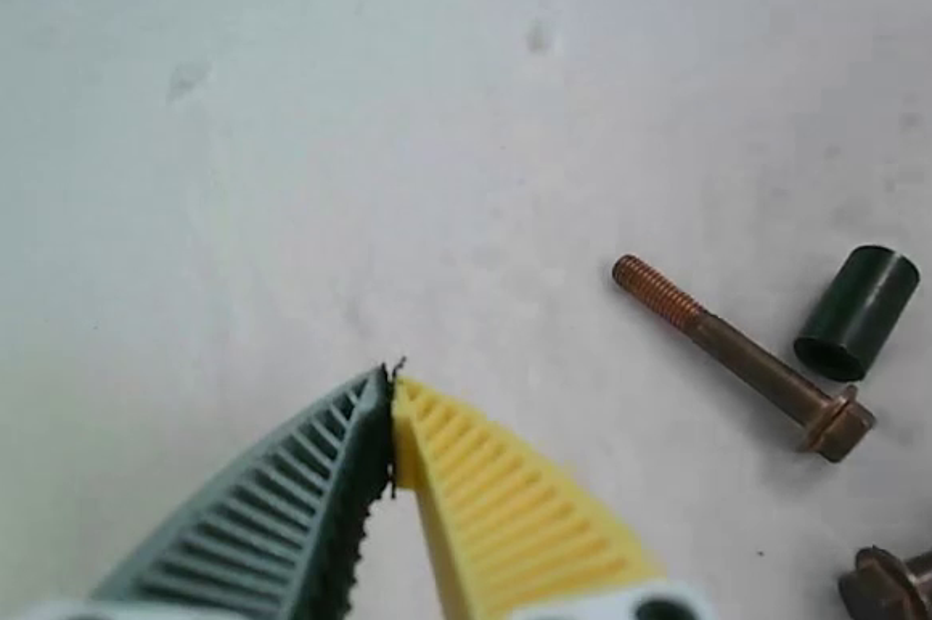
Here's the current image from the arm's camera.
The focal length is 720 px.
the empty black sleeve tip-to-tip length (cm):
3.7
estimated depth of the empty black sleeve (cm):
17.9
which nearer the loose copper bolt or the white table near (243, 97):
loose copper bolt
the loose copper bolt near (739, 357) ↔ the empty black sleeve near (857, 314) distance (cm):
2.9
